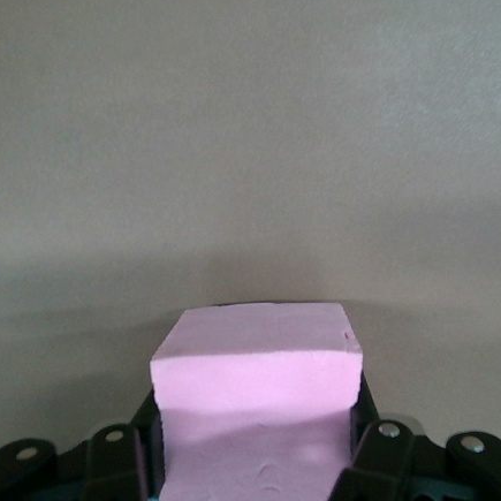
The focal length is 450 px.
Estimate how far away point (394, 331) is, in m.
0.191
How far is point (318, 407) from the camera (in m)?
0.127
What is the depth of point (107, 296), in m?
0.191
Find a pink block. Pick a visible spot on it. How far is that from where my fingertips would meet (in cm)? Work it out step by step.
Where the fingertips would meet: pixel (262, 388), depth ≈ 16.4 cm
Pink block: pixel (257, 380), depth ≈ 12.6 cm
Ahead = object depth − fingertip depth = 12.6 − 16.4 = -3.8 cm
Right of the fingertips ≈ 0.1 cm
Down from the fingertips ≈ -1.6 cm
Distance = √(ahead² + right² + down²) = √((-3.8)² + 0.1² + (-1.6)²) = 4.1 cm
